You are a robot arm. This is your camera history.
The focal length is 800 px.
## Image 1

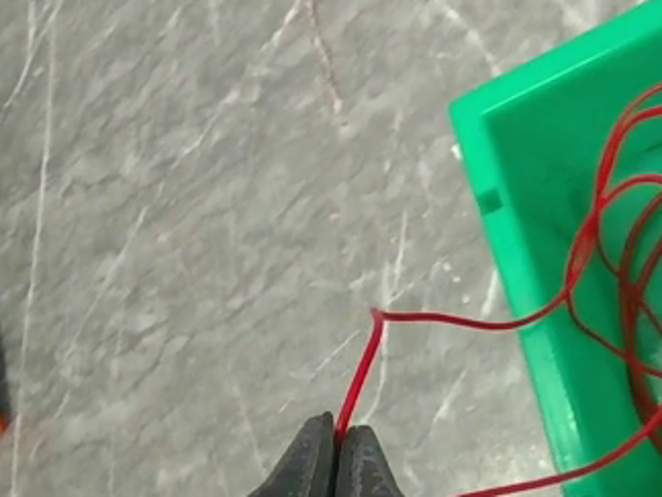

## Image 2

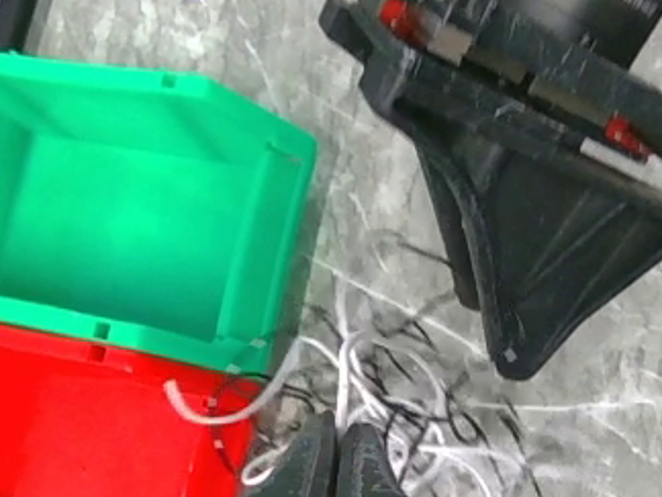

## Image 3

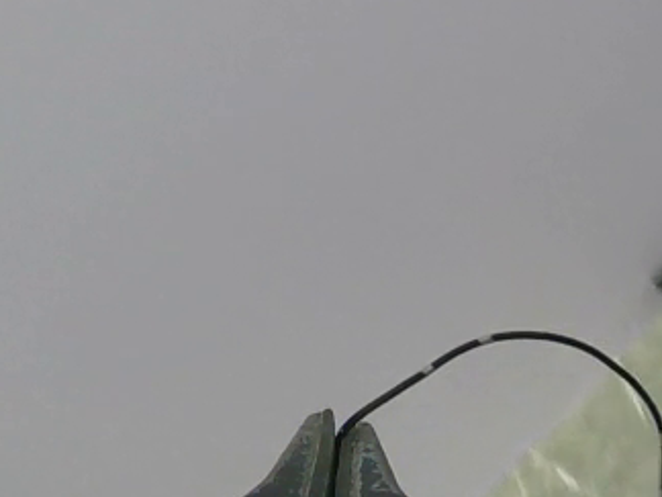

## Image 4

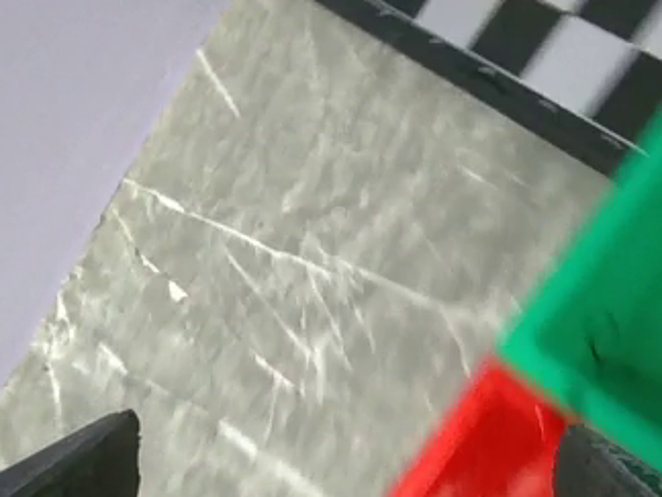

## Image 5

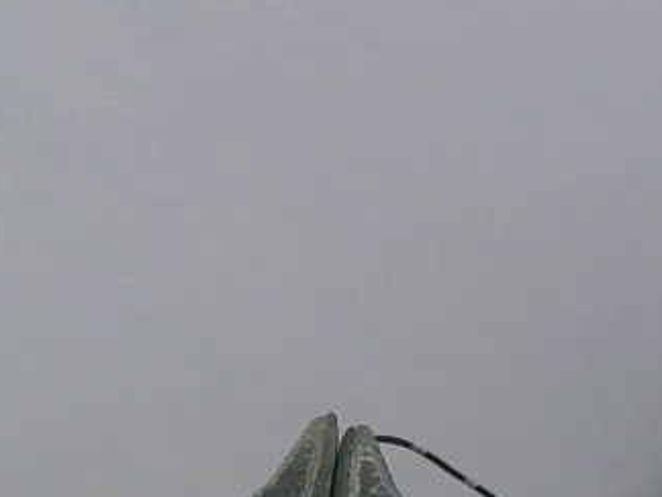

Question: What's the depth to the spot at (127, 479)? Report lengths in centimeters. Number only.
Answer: 61.7

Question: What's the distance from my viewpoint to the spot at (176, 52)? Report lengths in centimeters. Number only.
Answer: 62.4

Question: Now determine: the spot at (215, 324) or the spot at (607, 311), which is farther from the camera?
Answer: spot at (607, 311)

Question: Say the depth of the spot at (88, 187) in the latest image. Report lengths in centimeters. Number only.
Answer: 60.4

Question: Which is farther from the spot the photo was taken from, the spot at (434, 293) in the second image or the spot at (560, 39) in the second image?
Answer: spot at (434, 293) in the second image

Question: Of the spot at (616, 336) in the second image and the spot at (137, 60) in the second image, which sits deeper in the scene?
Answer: spot at (137, 60) in the second image

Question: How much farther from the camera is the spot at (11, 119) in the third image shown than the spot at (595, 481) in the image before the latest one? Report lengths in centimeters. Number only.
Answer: 32.4

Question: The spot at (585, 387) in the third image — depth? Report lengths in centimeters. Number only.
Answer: 57.9

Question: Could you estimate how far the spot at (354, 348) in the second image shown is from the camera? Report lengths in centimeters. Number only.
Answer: 39.3

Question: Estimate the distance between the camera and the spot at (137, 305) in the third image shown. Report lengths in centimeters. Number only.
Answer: 48.5

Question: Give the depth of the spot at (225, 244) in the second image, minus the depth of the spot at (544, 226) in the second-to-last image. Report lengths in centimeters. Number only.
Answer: 5.9

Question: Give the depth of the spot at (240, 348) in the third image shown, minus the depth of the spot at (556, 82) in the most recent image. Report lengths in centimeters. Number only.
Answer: -23.4

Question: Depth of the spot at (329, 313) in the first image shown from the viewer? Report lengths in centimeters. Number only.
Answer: 34.6

